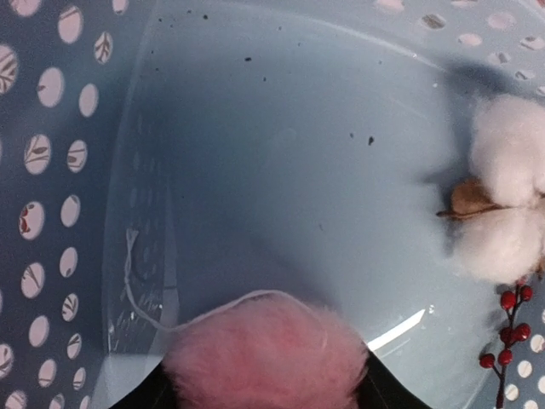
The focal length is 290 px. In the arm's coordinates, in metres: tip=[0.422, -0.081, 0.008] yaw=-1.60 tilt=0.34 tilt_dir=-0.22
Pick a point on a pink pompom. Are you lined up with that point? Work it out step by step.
Pink pompom: at (269, 353)
Spot straight below the gripper: (270, 343)
Offset right in the picture ~ -0.002 m
Offset up in the picture ~ 0.013 m, ignoring height (the point only appears below the landing spot because of the viewpoint)
Picture right, in the arm's axes = (cos(yaw), sin(yaw)) = (cos(-1.60), sin(-1.60)) = (-0.029, -1.000)
Picture up, in the arm's axes = (-sin(yaw), cos(yaw)) = (1.000, -0.029)
Move = offset right * picture right + offset up * picture up = -0.002 * (-0.029, -1.000) + 0.013 * (1.000, -0.029) = (0.013, 0.002) m
New position = tip + move = (0.422, -0.081) + (0.013, 0.002) = (0.435, -0.079) m
Distance to move = sqrt(0.013**2 + 0.002**2) = 0.013 m
Lined up (within 0.02 m)? 0.013 < 0.02, so yes
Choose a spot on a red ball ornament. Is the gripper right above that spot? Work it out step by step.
Red ball ornament: at (507, 302)
Spot straight below the gripper: (270, 343)
Offset right in the picture ~ 0.109 m
Offset up in the picture ~ 0.004 m
Picture right, in the arm's axes = (cos(yaw), sin(yaw)) = (cos(-1.60), sin(-1.60)) = (-0.029, -1.000)
Picture up, in the arm's axes = (-sin(yaw), cos(yaw)) = (1.000, -0.029)
Move = offset right * picture right + offset up * picture up = 0.109 * (-0.029, -1.000) + 0.004 * (1.000, -0.029) = (0.001, -0.109) m
New position = tip + move = (0.422, -0.081) + (0.001, -0.109) = (0.423, -0.190) m
Distance to move = sqrt(0.001**2 + (-0.109)**2) = 0.109 m
Lined up (within 0.02 m)? 0.109 >= 0.02, so no
